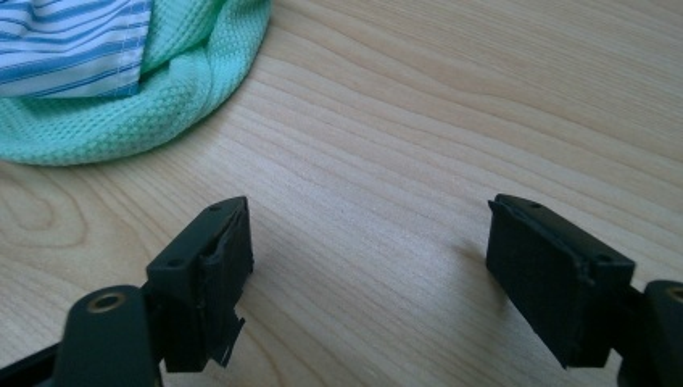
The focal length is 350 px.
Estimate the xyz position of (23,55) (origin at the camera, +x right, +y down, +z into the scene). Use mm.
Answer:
(-106, -46, 116)

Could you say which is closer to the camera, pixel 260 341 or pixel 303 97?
pixel 260 341

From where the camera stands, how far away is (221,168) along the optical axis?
0.125m

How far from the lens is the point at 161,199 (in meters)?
0.119

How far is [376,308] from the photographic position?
103 mm

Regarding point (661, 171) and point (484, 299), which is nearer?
point (484, 299)

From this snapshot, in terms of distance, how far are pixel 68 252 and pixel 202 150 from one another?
5.3 centimetres

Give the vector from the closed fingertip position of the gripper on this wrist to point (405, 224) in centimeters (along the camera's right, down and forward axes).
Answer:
(1.2, 0.4, 0.3)

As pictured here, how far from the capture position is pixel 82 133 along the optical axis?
12.1 centimetres

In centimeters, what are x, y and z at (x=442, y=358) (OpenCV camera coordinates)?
(2.8, 4.6, 9.7)

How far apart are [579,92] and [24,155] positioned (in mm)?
208

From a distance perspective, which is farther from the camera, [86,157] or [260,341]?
[86,157]

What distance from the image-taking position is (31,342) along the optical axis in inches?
3.87

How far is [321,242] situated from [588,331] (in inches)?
2.82

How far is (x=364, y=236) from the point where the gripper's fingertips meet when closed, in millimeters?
7

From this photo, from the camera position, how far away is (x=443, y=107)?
5.46 inches

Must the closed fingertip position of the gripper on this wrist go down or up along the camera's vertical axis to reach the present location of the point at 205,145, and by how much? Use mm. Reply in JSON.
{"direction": "up", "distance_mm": 24}

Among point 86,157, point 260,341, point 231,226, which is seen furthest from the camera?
point 86,157

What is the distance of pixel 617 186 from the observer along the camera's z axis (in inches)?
4.81

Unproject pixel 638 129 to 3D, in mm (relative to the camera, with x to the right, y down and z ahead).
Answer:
(115, -24, 134)

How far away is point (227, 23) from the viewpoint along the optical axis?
0.142m

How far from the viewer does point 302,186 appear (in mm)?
122

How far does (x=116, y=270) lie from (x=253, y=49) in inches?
3.87

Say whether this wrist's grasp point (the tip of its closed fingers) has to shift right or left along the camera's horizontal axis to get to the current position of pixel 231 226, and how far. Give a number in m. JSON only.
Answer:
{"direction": "left", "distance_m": 0.033}

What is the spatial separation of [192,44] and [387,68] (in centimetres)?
8.0

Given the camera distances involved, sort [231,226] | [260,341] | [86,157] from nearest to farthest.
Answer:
[231,226] < [260,341] < [86,157]

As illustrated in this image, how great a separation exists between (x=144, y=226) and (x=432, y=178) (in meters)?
0.099
